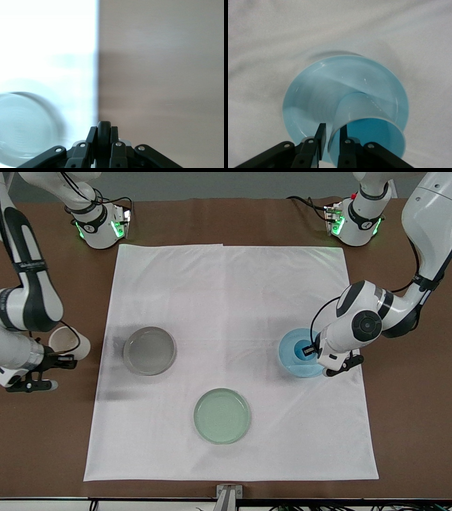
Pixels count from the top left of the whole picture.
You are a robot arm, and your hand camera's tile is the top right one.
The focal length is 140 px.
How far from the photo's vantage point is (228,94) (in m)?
0.203

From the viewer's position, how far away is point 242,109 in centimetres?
21.2

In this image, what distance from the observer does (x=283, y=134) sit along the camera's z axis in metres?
0.229

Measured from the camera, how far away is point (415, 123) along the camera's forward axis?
22.2cm

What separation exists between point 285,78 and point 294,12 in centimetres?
8.8

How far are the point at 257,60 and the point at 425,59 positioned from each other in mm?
232

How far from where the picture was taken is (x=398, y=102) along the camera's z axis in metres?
0.206

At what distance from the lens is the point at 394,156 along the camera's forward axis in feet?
0.318

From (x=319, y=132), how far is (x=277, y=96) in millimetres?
104

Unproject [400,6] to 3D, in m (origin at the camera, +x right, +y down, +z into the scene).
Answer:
(0.072, -0.097, 0.164)

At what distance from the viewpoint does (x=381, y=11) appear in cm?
16.6

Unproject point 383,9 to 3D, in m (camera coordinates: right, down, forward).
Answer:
(0.052, -0.094, 0.165)

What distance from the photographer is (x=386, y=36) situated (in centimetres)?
17.6

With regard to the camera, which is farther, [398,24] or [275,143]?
[275,143]

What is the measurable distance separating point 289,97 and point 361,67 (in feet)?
0.375

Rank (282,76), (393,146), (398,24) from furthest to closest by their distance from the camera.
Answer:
1. (282,76)
2. (398,24)
3. (393,146)

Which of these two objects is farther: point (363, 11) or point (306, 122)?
point (306, 122)

